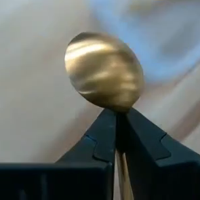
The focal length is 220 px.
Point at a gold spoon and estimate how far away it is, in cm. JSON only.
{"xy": [104, 71], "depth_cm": 8.8}
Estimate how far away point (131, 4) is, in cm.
25.1
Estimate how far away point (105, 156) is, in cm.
6.0
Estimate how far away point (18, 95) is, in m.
0.208
